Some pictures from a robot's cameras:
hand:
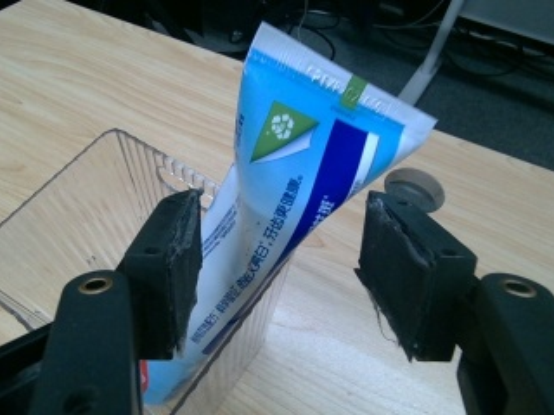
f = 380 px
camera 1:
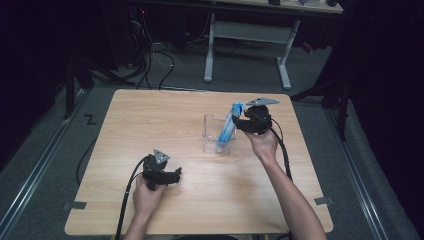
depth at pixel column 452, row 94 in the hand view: 147 centimeters
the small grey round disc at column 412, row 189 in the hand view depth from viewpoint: 33 centimeters
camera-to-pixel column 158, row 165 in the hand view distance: 18 centimeters
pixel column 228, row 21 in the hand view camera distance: 144 centimeters
